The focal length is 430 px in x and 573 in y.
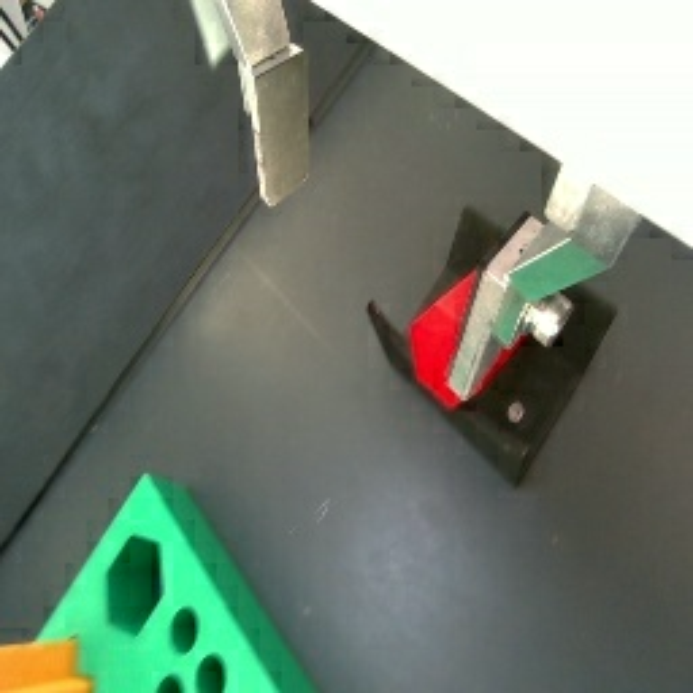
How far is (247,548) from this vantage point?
340mm

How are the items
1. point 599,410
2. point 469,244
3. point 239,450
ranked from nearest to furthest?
point 599,410 < point 469,244 < point 239,450

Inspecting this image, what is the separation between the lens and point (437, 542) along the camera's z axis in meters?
0.298

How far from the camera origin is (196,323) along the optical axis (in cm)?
42.7

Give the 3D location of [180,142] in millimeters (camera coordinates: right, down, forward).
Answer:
(-156, -154, 416)

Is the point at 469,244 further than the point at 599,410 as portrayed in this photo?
Yes

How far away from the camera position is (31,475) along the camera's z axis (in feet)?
1.359

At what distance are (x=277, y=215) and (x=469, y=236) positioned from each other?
199 mm

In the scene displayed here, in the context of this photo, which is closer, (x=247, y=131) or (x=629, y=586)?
(x=629, y=586)

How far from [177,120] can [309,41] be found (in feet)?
0.489

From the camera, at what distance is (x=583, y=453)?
286 millimetres

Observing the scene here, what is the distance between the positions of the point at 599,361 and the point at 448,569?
154 millimetres

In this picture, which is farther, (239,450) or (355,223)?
(355,223)

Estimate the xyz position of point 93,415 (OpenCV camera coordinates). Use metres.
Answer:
(-0.250, 0.050, 0.429)

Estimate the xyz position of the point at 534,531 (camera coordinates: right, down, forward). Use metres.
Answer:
(0.131, 0.091, 0.281)

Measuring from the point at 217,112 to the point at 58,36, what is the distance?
0.464 ft

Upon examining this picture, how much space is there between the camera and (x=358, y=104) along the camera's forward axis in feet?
1.461

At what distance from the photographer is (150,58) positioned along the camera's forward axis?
1.303ft

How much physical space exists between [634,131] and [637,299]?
0.967 ft

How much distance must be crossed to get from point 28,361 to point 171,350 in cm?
13.1

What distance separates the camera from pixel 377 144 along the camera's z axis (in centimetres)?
42.1

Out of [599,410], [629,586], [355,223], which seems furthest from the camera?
[355,223]

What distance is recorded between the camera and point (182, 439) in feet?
1.282
